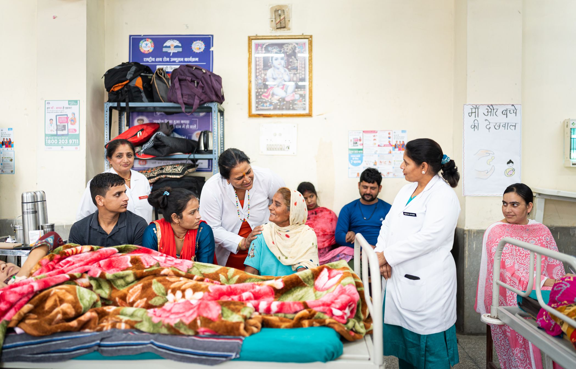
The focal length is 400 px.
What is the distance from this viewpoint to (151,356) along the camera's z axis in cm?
159

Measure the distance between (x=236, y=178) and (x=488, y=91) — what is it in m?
2.52

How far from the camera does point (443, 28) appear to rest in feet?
13.4

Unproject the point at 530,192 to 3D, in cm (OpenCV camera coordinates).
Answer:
(180, 6, 299)

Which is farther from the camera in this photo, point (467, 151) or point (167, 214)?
point (467, 151)

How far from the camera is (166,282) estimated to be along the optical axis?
72.2 inches

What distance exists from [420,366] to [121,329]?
1644mm

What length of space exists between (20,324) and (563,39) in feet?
15.7

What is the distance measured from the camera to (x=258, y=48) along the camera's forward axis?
163 inches

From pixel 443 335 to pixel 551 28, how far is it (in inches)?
129

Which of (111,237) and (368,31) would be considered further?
(368,31)

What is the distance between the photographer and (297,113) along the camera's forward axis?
413cm

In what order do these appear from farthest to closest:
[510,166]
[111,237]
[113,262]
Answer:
[510,166] → [111,237] → [113,262]

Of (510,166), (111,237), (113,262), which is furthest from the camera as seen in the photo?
(510,166)

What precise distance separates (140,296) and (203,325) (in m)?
0.39

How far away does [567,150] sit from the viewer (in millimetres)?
3846

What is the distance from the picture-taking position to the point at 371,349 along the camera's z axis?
1.62m

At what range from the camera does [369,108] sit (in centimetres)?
413

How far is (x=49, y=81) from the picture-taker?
153 inches

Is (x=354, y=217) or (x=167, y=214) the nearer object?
(x=167, y=214)

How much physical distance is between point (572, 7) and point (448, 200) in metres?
3.02

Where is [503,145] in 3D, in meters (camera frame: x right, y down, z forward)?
(2.01, -0.36, 3.76)

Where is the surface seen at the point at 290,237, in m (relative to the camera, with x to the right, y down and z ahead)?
(0.02, 0.33, 2.48)
